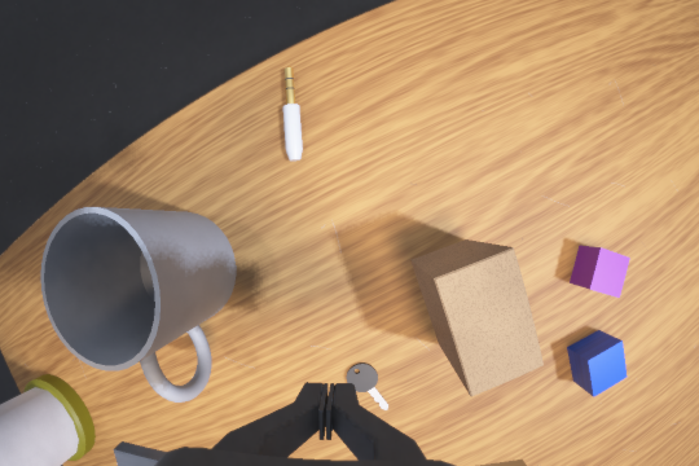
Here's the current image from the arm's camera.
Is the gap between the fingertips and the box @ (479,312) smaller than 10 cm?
yes
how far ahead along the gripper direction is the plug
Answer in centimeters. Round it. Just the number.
10
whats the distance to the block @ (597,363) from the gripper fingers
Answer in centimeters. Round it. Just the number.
20
